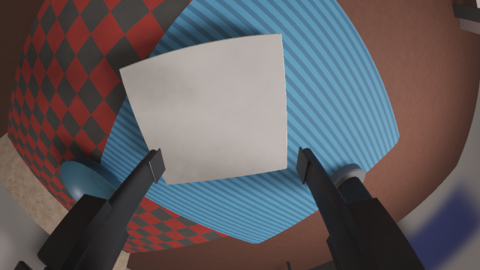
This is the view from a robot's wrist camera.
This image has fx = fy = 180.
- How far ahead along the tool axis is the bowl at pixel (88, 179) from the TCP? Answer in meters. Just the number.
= 0.11
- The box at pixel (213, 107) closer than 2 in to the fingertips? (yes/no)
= No.
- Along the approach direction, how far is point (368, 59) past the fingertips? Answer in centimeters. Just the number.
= 12
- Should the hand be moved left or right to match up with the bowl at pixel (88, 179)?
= left
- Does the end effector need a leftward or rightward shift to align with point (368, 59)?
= right
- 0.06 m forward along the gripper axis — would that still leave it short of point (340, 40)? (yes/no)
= Yes.
